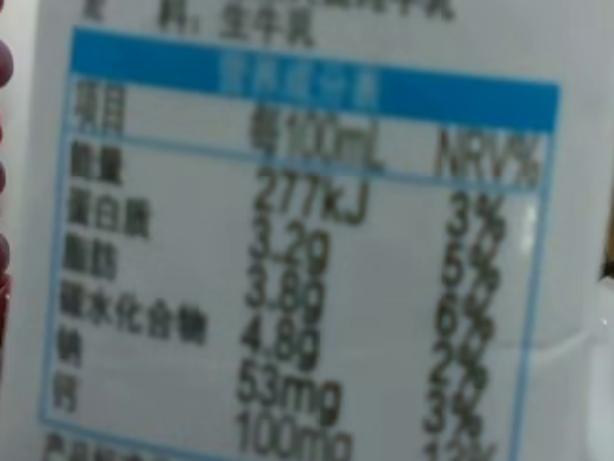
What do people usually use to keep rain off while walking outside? An umbrella
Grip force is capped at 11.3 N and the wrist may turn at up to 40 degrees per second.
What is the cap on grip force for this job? 11.3 N
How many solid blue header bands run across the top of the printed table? One
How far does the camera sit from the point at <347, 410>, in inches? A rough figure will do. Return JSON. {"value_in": 3}
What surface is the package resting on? It can't be seen; the label fills the view
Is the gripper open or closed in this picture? Can't tell, no gripper is clearly visible
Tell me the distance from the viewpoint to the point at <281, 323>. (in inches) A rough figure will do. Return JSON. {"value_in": 3}
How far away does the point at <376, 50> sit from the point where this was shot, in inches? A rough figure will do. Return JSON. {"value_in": 3}
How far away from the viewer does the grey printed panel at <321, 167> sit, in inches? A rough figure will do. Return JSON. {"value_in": 3}
